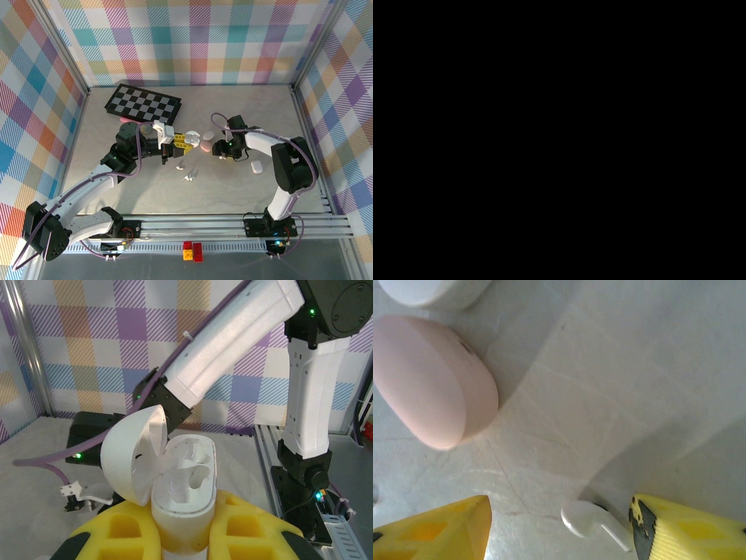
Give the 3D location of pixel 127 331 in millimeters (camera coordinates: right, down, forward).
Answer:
(-165, -264, 675)

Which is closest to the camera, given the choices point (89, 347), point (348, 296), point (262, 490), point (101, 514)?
point (101, 514)

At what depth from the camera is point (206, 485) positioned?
7.2cm

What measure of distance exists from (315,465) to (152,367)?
52.1 cm

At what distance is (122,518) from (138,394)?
24.3 cm

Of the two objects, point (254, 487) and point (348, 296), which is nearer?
point (348, 296)

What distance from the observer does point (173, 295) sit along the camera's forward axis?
0.613 meters

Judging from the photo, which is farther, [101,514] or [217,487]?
[217,487]

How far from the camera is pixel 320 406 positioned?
0.337 metres

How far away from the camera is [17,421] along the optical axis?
0.714 meters

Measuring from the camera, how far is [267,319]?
0.833 ft

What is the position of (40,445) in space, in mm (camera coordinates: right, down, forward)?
(-397, 68, 632)

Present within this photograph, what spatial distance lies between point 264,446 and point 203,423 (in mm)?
222

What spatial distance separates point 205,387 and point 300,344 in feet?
0.485

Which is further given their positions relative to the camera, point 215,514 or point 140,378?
point 140,378

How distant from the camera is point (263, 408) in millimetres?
733

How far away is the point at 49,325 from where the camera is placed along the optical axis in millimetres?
693

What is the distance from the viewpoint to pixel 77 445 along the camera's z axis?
27.1cm

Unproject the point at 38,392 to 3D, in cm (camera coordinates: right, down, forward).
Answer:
(-49.8, -9.8, 78.2)

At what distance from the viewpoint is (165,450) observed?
9.1 centimetres

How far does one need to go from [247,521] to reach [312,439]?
13.83 inches

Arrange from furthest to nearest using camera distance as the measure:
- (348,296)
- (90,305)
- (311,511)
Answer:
(90,305) → (311,511) → (348,296)

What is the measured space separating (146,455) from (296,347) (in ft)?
1.034
